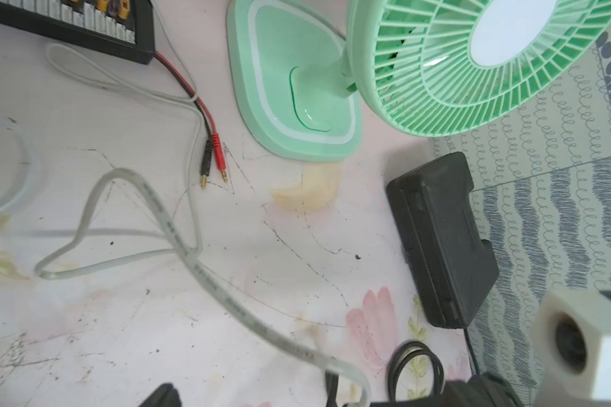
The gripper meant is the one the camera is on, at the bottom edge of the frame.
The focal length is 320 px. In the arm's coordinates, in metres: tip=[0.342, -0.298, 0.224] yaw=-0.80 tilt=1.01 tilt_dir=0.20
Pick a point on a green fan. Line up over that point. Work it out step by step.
Green fan: pixel (471, 20)
Spot straight below the gripper: (136, 359)
Error right in the image ≈ 0.119 m
Error up in the image ≈ 0.205 m
Image right, in the arm's axes = (cos(yaw), sin(yaw)) = (cos(-0.80), sin(-0.80)) = (0.697, -0.717)
Image up, in the arm's axes = (-sin(yaw), cos(yaw)) = (0.717, 0.697)
Move = error right × image right + error up × image up = 0.119 × (0.697, -0.717) + 0.205 × (0.717, 0.697) = (0.230, 0.058) m
New position = tip + move = (0.342, -0.298) + (0.230, 0.058) = (0.572, -0.240) m
Length of the move = √(0.230² + 0.058²) = 0.237 m
Lined up already (within 0.02 m)? 0.237 ≥ 0.02, so no
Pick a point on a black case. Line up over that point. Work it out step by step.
Black case: pixel (449, 257)
Spot straight below the gripper: (136, 359)
Error right in the image ≈ 0.387 m
Error up in the image ≈ 0.116 m
Image right, in the arm's axes = (cos(yaw), sin(yaw)) = (cos(-0.80), sin(-0.80)) = (0.697, -0.717)
Image up, in the arm's axes = (-sin(yaw), cos(yaw)) = (0.717, 0.697)
Move = error right × image right + error up × image up = 0.387 × (0.697, -0.717) + 0.116 × (0.717, 0.697) = (0.353, -0.197) m
New position = tip + move = (0.342, -0.298) + (0.353, -0.197) = (0.695, -0.495) m
Length of the move = √(0.353² + (-0.197)²) = 0.404 m
Lined up already (within 0.02 m)? 0.404 ≥ 0.02, so no
